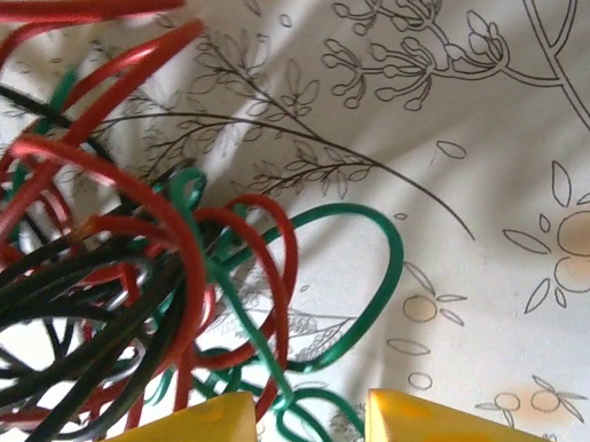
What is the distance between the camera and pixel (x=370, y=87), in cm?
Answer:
about 10 cm
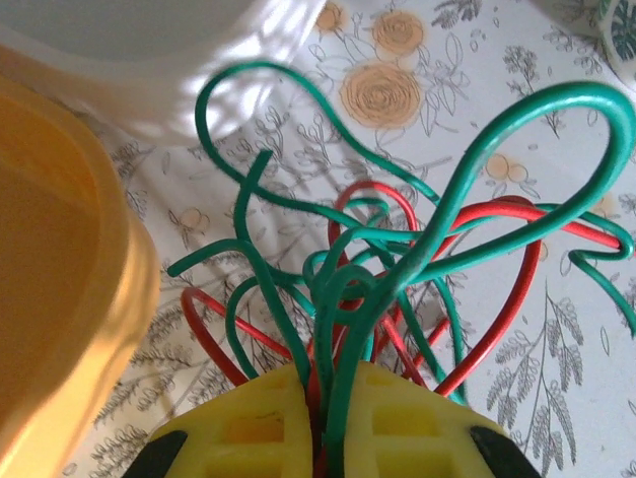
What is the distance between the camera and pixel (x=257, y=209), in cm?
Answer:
about 17 cm
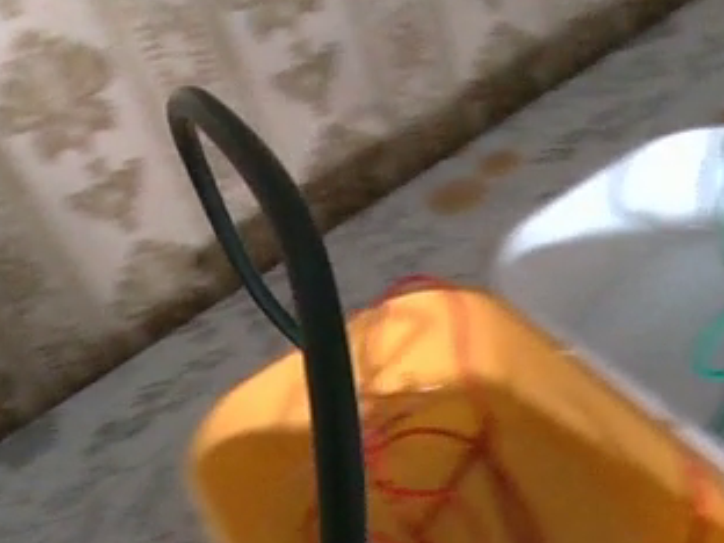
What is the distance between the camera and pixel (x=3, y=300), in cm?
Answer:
about 52 cm
